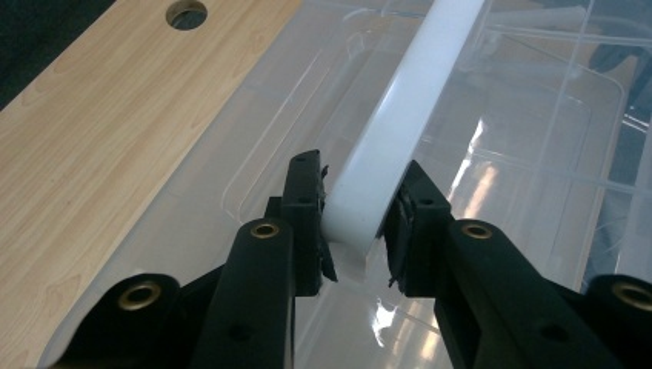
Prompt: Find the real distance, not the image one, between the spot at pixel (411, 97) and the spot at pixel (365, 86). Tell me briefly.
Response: Estimated: 29.4 cm.

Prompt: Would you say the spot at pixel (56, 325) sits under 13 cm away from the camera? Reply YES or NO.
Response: NO

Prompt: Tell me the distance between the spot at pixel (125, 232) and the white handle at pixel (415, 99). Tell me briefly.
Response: It's about 31.1 cm.

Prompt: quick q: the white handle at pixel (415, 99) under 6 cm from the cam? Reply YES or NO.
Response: NO

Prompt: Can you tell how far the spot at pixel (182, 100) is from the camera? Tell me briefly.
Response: The depth is 36.4 cm.

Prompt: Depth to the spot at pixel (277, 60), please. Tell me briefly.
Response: 38.7 cm or so.

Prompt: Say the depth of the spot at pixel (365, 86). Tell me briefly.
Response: Estimated at 38.0 cm.

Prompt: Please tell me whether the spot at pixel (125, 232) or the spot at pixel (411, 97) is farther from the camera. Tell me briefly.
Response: It would be the spot at pixel (125, 232).

